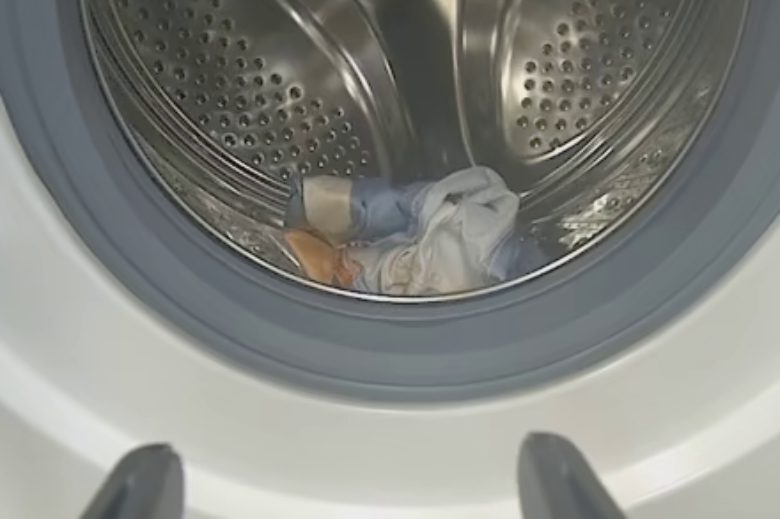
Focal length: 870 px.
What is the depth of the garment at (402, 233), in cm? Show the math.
Actual size ≈ 14.0 cm
Edge pixels: (288, 241), (514, 227)
Size in the image = sqrt((514 - 288)^2 + (241 - 227)^2) = 226 px
Distance = focal length * actual size / size in the image = 870 * 14.0 / 226 = 53.9 cm
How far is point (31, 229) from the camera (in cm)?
37.7
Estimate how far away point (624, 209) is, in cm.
44.9
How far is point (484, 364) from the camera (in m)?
0.41
